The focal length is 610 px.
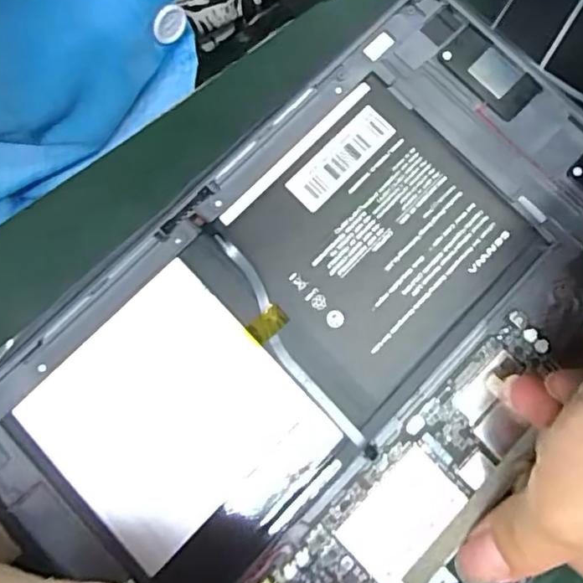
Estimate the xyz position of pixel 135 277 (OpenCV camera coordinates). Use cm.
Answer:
(-5.4, -0.6, 21.8)

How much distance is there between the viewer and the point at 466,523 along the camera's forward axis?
0.684 feet

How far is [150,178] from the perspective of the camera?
251 mm

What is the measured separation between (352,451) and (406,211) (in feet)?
0.27

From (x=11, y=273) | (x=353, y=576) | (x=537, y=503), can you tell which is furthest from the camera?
(x=11, y=273)

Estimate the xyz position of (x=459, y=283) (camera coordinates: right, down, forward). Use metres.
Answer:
(0.060, -0.004, 0.214)

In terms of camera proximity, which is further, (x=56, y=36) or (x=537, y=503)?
(x=56, y=36)

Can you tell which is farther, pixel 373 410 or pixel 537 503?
pixel 373 410

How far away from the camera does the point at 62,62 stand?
10.48 inches

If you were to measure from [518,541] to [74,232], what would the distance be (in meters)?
0.19

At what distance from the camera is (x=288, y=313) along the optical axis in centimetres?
21.5

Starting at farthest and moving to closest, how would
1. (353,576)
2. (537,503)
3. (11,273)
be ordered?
(11,273) > (353,576) > (537,503)

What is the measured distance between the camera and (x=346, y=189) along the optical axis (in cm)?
21.6

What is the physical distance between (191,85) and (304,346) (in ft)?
0.61

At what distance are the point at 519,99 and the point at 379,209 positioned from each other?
69mm

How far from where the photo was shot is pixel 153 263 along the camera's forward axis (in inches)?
8.58

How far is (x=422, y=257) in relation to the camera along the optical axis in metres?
0.21

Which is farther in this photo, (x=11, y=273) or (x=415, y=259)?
(x=11, y=273)

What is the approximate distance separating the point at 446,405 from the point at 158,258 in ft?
0.36

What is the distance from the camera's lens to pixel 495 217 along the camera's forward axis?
214mm

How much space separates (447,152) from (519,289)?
5.5 centimetres

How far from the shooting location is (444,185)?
0.21 m

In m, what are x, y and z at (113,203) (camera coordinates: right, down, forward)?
(-0.071, -0.037, 0.249)
